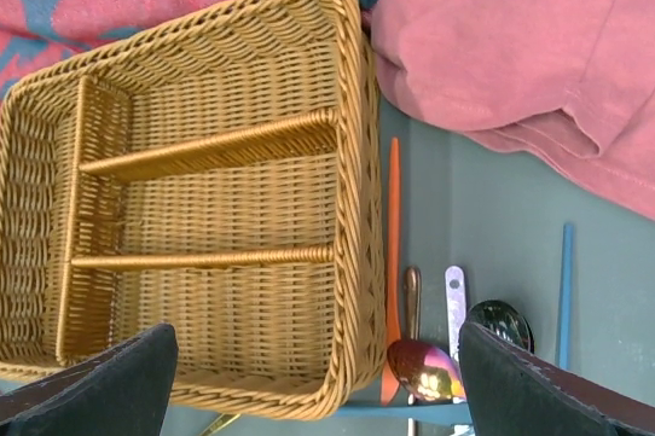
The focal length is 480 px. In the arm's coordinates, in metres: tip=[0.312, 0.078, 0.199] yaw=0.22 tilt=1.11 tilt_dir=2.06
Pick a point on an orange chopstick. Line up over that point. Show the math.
Orange chopstick: pixel (389, 388)
Where the gripper would land: (448, 342)
Offset right in the image ≈ -0.042 m
Offset up in the image ≈ -0.032 m
Image right, in the arm's axes = (cos(yaw), sin(yaw)) = (cos(0.22), sin(0.22)) = (0.976, 0.218)
Image up, in the arm's axes = (-sin(yaw), cos(yaw)) = (-0.218, 0.976)
Move = offset right × image right + offset up × image up = -0.042 × (0.976, 0.218) + (-0.032) × (-0.218, 0.976) = (-0.034, -0.040) m
Target = tip + move = (0.312, 0.078) + (-0.034, -0.040) = (0.278, 0.038) m
Distance to move = √((-0.034)² + (-0.040)²) = 0.052 m
Lined up before moving (within 0.02 m)? 0.052 ≥ 0.02, so no
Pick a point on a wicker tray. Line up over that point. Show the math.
Wicker tray: pixel (187, 168)
Where the gripper would land: (448, 342)
Offset right in the image ≈ -0.210 m
Offset up in the image ≈ 0.146 m
Image right, in the arm's axes = (cos(yaw), sin(yaw)) = (cos(0.22), sin(0.22)) = (0.976, 0.218)
Image up, in the arm's axes = (-sin(yaw), cos(yaw)) = (-0.218, 0.976)
Move = offset right × image right + offset up × image up = -0.210 × (0.976, 0.218) + 0.146 × (-0.218, 0.976) = (-0.237, 0.097) m
Target = tip + move = (0.312, 0.078) + (-0.237, 0.097) = (0.075, 0.175) m
Distance to move = √((-0.237)² + 0.097²) = 0.256 m
Lined up before moving (within 0.02 m)? 0.256 ≥ 0.02, so no
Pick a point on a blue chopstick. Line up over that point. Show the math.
Blue chopstick: pixel (566, 282)
Where the gripper would land: (448, 342)
Offset right in the image ≈ 0.072 m
Offset up in the image ≈ 0.035 m
Image right, in the arm's axes = (cos(yaw), sin(yaw)) = (cos(0.22), sin(0.22)) = (0.976, 0.218)
Image up, in the arm's axes = (-sin(yaw), cos(yaw)) = (-0.218, 0.976)
Move = offset right × image right + offset up × image up = 0.072 × (0.976, 0.218) + 0.035 × (-0.218, 0.976) = (0.063, 0.050) m
Target = tip + move = (0.312, 0.078) + (0.063, 0.050) = (0.375, 0.128) m
Distance to move = √(0.063² + 0.050²) = 0.080 m
Lined up before moving (within 0.02 m)? 0.080 ≥ 0.02, so no
